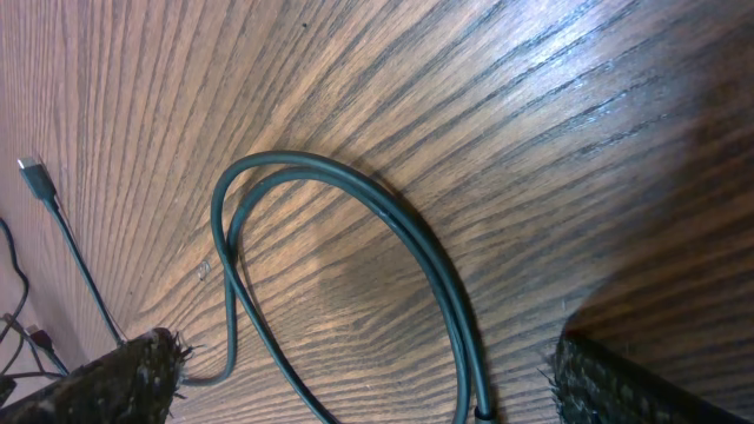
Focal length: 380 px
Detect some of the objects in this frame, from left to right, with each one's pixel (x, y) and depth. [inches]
1. black USB cable: [39, 181]; 10.6 in
2. black cable: [52, 206]; 11.2 in
3. black cable: [230, 296]; 7.1 in
4. black cable: [444, 280]; 4.2 in

